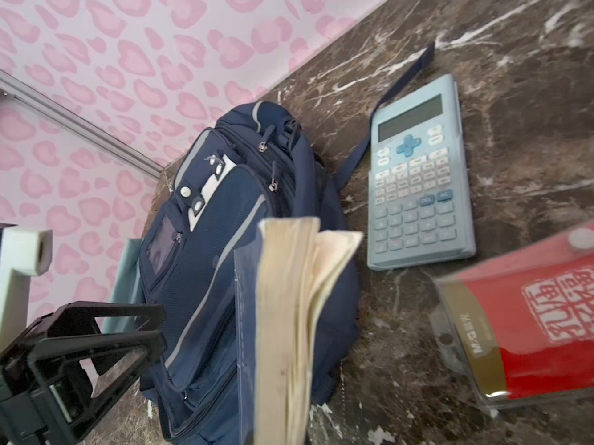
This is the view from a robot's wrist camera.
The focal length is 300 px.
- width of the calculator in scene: 8.3 centimeters
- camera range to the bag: 38.5 centimeters
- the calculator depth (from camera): 24.7 centimeters
